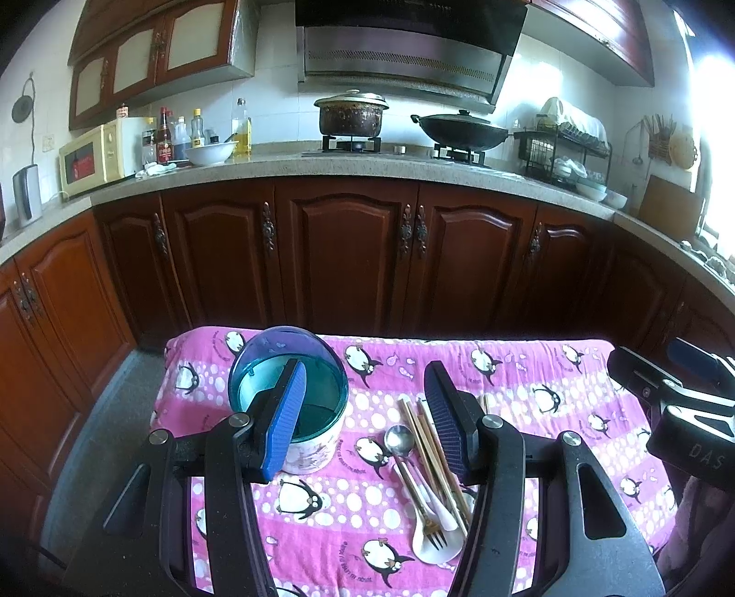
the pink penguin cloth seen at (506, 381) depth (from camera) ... 393mm.
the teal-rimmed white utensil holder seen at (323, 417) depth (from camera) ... 255mm.
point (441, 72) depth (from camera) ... 876mm.
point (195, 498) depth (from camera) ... 227mm.
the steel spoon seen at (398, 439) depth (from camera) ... 333mm.
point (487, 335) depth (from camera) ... 1003mm.
